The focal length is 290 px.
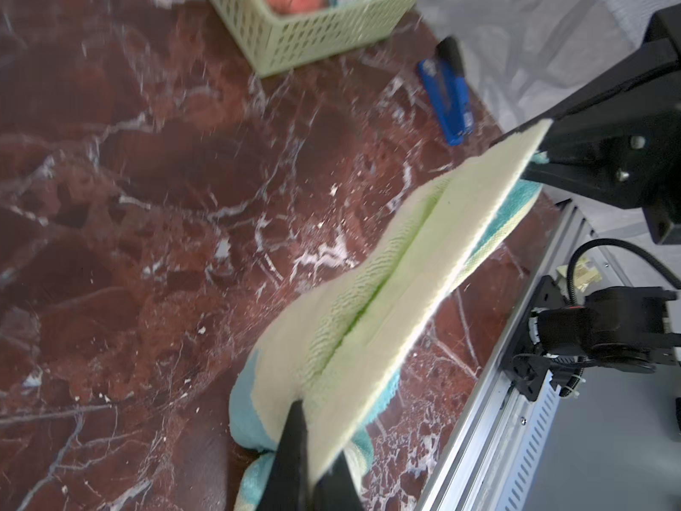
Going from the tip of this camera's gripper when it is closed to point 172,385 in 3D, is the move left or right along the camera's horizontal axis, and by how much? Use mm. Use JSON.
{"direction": "left", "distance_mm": 139}

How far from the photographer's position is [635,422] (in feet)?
1.827

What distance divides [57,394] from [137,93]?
0.273m

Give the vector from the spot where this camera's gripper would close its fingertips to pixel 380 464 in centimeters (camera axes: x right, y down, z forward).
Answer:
(5.2, 16.1, 22.4)

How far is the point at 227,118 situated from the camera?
325 mm

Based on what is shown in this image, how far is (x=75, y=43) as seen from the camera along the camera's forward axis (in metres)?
0.264

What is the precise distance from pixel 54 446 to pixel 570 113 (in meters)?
0.399

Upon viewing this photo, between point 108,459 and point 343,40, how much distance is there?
1.682 ft

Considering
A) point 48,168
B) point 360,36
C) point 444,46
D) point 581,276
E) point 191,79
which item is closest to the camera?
point 48,168

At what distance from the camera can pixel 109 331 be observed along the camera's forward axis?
22.8 centimetres

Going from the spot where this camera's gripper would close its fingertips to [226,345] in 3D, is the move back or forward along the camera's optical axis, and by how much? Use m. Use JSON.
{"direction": "forward", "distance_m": 0.176}

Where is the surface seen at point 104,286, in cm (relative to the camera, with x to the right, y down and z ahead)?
(-20.8, 2.5, 23.3)

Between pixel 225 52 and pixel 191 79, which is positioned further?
pixel 225 52

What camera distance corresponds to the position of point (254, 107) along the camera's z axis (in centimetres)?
34.4

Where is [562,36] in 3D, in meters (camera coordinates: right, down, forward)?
(0.368, -0.343, 0.519)

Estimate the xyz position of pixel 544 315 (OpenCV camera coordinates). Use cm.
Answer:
(30.2, 8.4, 46.2)

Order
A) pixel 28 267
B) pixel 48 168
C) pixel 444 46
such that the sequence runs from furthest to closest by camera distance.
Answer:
pixel 444 46 > pixel 48 168 > pixel 28 267

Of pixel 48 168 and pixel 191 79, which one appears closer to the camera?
pixel 48 168

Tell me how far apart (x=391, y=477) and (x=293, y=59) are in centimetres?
48.1

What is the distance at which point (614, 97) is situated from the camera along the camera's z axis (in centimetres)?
15.6

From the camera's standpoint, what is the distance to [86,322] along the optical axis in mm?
222

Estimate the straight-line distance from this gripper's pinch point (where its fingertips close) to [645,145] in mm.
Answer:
196

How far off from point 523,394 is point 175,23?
0.642m

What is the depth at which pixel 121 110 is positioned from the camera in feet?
0.887

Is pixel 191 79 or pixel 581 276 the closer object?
pixel 191 79

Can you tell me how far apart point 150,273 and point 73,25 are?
0.254 meters

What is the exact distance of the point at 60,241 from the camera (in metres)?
0.225
